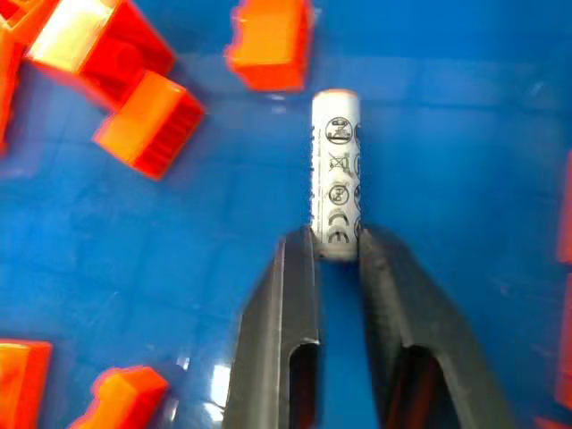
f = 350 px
(1) Could you estimate how far the battery at (336, 174) is from the camera? Reply in plain English.
Solution: The distance from the camera to the battery at (336, 174) is 97 millimetres.
(2) Give me a length estimate for the battery at (336, 174). Reply in plain English.
Solution: Measured along its longest side, the battery at (336, 174) is about 48 millimetres.
(3) How about the battery at (336, 174), does it exceed 30 millimetres across? (yes/no)
Solution: no
